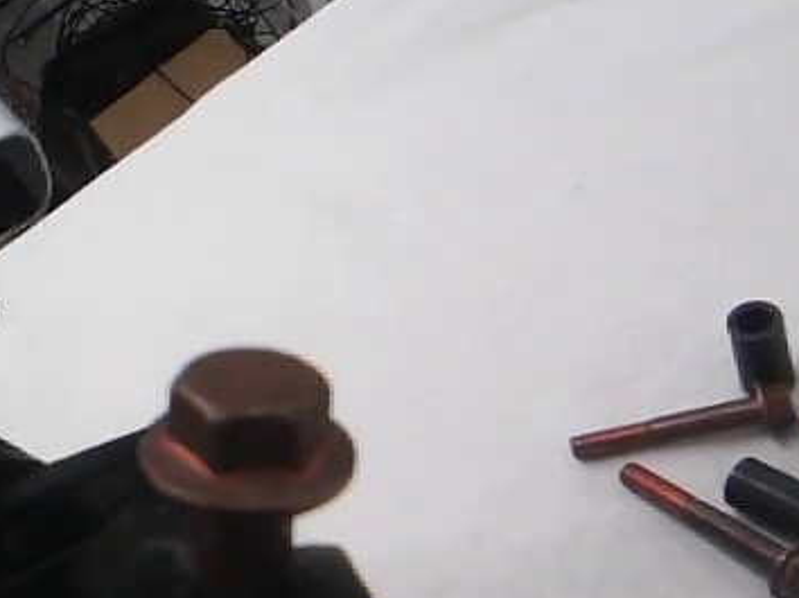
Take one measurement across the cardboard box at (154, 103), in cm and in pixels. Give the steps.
Real size ≈ 29.2 cm
Opposite edges: (105, 143), (233, 40)
Size in the image = √((233 - 105)² + (143 - 40)²) = 164 px
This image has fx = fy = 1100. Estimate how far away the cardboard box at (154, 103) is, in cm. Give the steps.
Distance = focal length × real size / size in the image = 1100 × 29.2 / 164 = 195.9 cm
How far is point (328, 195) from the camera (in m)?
0.58
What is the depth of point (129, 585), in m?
0.10
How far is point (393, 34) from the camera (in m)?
0.66
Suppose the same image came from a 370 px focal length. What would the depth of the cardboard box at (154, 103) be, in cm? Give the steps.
Distance = focal length × real size / size in the image = 370 × 29.2 / 164 = 65.9 cm
